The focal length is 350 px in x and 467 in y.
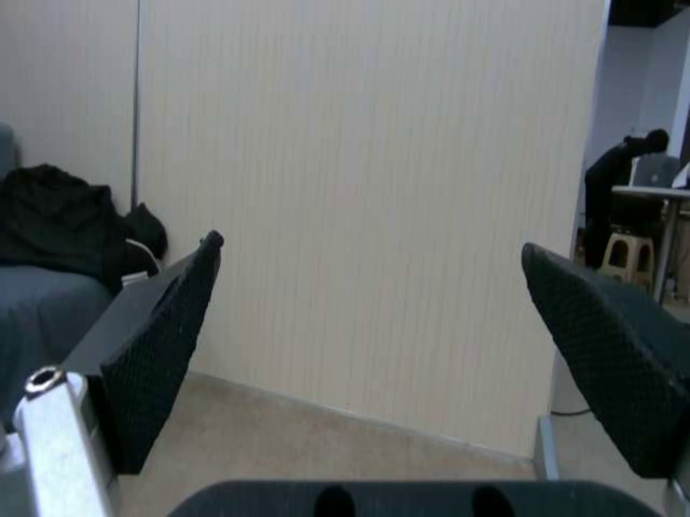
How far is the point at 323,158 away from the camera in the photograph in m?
1.032

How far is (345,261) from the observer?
3.450ft

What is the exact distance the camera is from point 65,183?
1.123m

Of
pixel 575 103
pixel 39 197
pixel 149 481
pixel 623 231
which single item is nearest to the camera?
pixel 149 481

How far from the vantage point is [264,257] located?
3.600ft

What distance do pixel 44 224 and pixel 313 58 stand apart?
0.828m

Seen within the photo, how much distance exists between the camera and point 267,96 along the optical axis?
104.3 centimetres

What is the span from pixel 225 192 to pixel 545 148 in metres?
0.922

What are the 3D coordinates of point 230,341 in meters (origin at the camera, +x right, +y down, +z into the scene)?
(-0.379, 0.200, 1.150)

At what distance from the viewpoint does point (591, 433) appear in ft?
3.843

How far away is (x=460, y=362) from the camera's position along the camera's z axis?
1.019 meters

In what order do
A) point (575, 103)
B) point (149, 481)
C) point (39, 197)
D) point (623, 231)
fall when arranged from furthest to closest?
point (623, 231), point (39, 197), point (575, 103), point (149, 481)

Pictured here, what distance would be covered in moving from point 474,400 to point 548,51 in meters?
0.735

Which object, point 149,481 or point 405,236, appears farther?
point 405,236

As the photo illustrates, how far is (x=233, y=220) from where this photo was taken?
1.104 m

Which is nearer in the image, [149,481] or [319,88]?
[149,481]

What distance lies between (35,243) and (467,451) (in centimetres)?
125.0

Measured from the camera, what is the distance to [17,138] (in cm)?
120.8

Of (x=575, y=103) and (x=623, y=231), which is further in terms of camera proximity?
(x=623, y=231)

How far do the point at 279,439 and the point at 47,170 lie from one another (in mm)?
989

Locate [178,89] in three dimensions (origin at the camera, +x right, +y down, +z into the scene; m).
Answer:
(-0.524, -0.399, 1.091)

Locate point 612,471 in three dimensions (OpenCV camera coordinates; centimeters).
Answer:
(77.0, 45.9, 101.1)

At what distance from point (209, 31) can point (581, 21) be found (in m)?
1.021
